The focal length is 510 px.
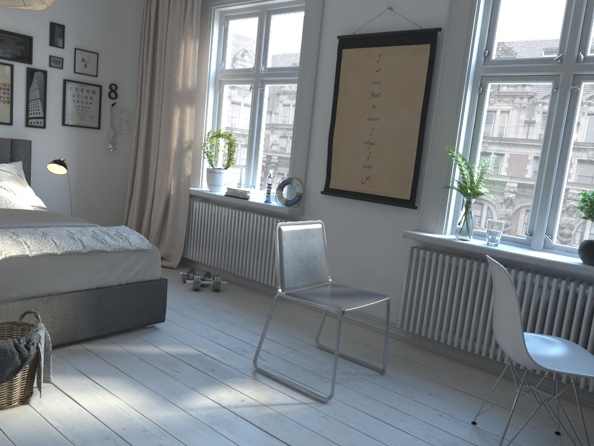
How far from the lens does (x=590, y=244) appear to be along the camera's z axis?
104 inches

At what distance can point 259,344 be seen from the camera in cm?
275

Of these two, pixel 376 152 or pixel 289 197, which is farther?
pixel 289 197

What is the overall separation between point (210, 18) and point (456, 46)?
2.37m

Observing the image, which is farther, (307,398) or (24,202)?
(24,202)

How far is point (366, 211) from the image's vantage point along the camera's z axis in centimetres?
365

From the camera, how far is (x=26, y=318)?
2.58 metres

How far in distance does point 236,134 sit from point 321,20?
51.4 inches

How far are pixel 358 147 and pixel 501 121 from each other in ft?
3.10

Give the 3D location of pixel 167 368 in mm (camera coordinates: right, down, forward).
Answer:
(-672, 708, 2680)

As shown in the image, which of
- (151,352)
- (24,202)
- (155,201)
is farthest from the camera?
(155,201)

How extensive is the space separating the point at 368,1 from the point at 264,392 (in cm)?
267

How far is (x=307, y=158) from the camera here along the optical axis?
3.95 metres

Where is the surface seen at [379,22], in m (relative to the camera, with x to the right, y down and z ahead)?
(0.56, -1.43, 3.50)

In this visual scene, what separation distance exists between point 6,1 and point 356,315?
2.78 metres

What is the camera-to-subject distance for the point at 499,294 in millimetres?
2131

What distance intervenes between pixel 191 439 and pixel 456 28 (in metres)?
2.72

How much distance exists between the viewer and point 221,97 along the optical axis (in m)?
4.70

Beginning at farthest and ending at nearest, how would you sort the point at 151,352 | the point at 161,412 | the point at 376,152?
the point at 376,152, the point at 151,352, the point at 161,412

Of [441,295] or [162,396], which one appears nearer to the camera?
[162,396]

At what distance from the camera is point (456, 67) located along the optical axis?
315cm

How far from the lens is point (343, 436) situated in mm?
2200

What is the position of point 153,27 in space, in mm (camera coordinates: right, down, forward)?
(-1321, -1883, 4733)
